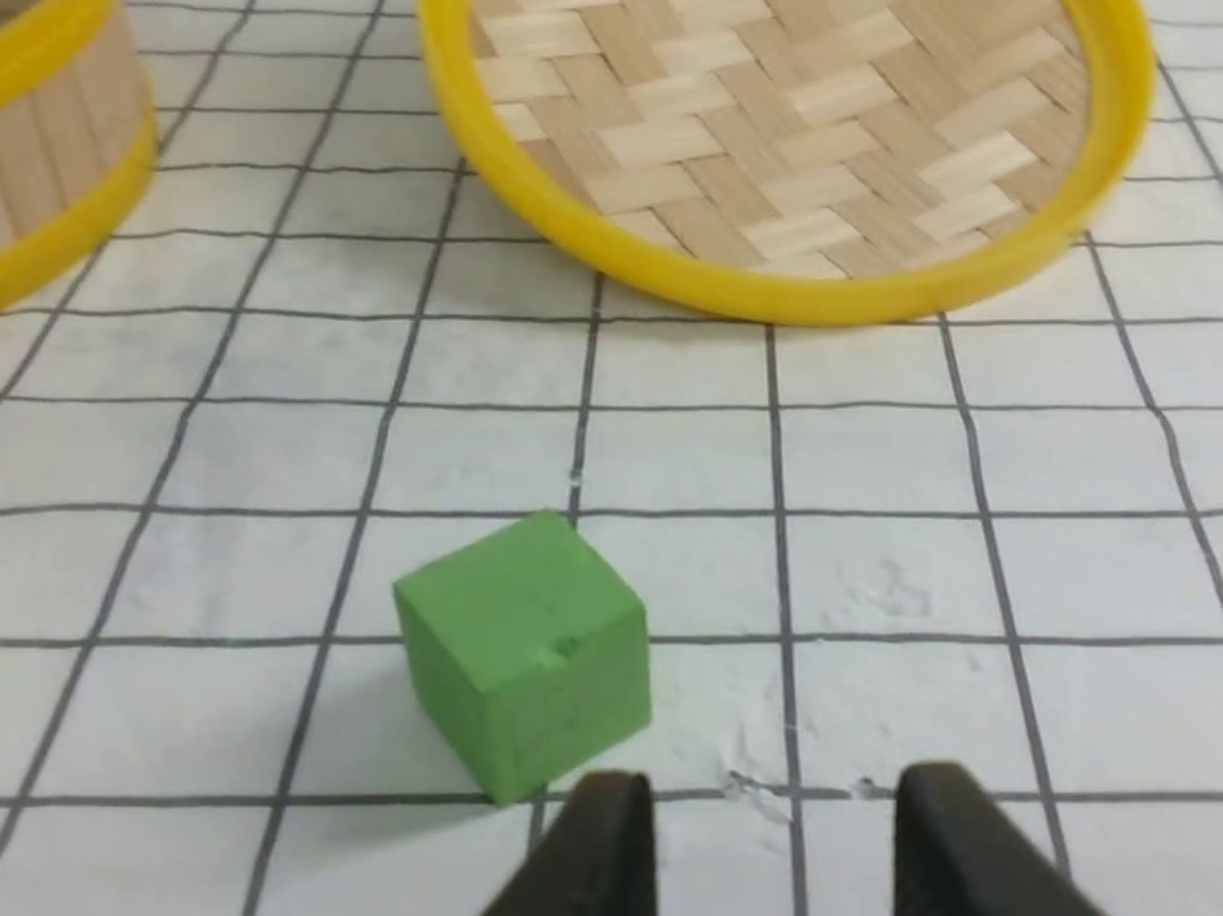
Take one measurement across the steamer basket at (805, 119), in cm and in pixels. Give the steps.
True size ~ 20.5 cm
Opposite edges: (451, 127), (1143, 127)
Size in the image = 1143 - 451 = 692 px
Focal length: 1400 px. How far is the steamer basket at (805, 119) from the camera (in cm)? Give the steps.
Depth = focal length * true size / size in the image = 1400 * 20.5 / 692 = 41.5 cm
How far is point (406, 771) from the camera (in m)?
0.27
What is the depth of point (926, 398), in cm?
35.8
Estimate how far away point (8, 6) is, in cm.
46.8
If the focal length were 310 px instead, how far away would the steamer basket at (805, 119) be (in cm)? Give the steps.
Depth = focal length * true size / size in the image = 310 * 20.5 / 692 = 9.2 cm
